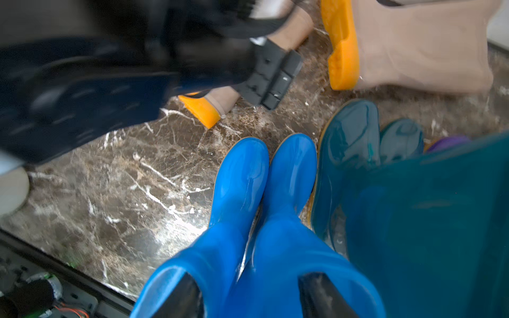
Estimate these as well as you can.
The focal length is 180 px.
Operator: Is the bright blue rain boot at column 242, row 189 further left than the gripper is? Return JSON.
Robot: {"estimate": true}
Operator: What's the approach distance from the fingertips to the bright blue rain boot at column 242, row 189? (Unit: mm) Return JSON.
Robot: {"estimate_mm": 160}
